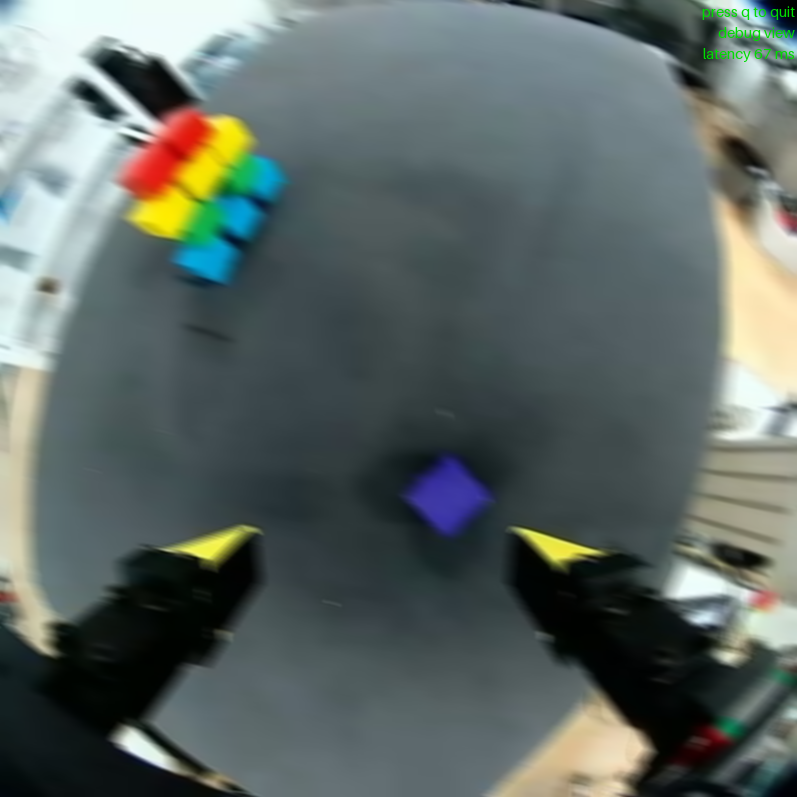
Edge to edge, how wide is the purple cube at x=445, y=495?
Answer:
1.2 inches
